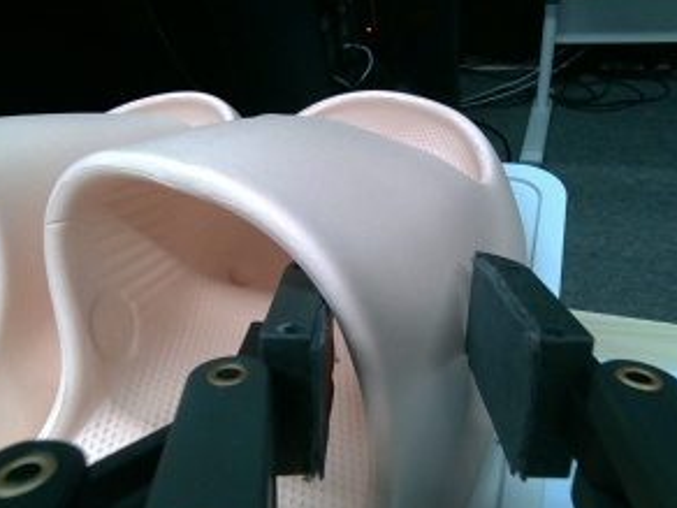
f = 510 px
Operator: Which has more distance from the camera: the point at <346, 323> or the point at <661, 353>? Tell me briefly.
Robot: The point at <661, 353> is the farther one.
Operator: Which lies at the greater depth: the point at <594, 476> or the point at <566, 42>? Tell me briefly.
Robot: It would be the point at <566, 42>.
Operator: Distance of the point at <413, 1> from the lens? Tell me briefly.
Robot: About 1.52 m.
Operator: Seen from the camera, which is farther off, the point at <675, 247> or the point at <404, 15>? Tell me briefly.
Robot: The more distant is the point at <404, 15>.
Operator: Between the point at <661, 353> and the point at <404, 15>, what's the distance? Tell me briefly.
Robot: About 1.53 m apart.
